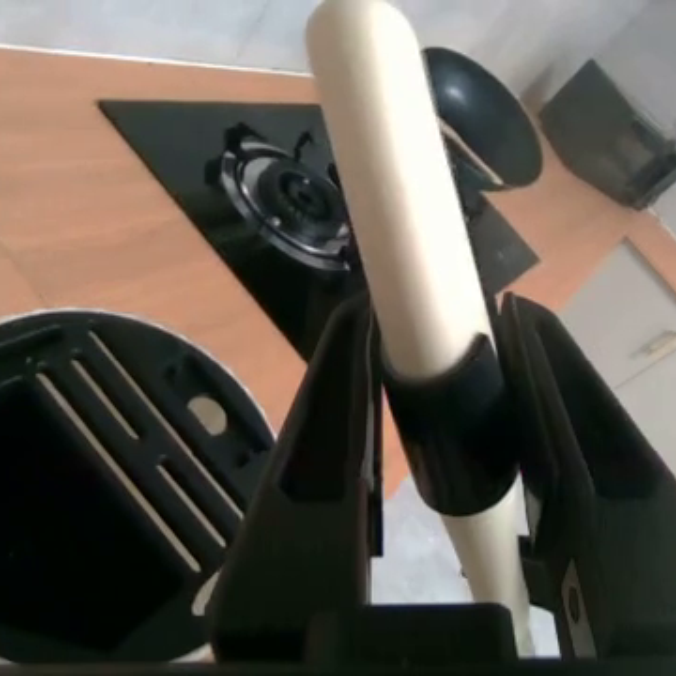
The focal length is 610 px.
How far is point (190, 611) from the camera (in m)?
0.205
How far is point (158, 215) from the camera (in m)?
0.528
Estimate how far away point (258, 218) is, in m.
0.601
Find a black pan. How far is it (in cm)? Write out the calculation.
Location: (481, 111)
Endpoints: (469, 58), (505, 188)
Span in the image = sqrt((505 - 469)**2 + (188 - 58)**2) = 135 px
Physical span ~ 19.9 cm
Distance = focal length * physical span / span in the image = 610 * 19.9 / 135 = 89.9 cm
